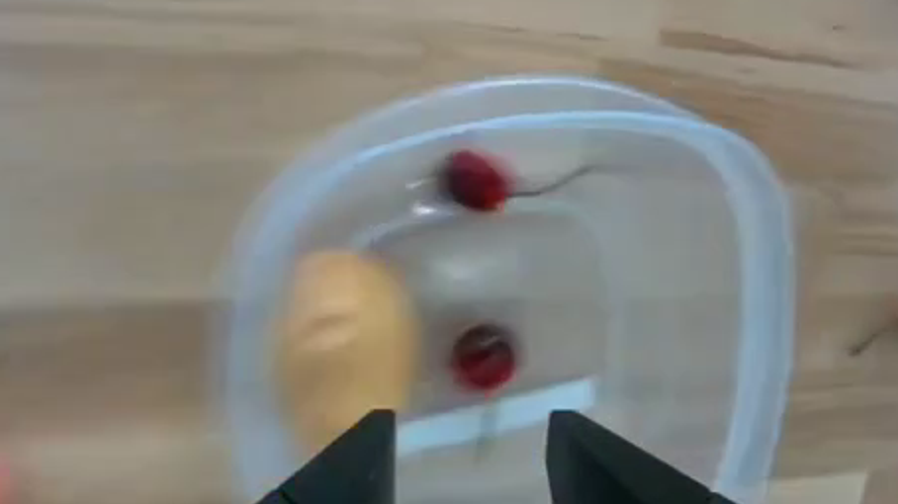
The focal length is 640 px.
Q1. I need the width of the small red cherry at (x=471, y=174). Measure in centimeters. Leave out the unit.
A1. 2.4

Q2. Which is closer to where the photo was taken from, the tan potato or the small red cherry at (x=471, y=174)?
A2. tan potato

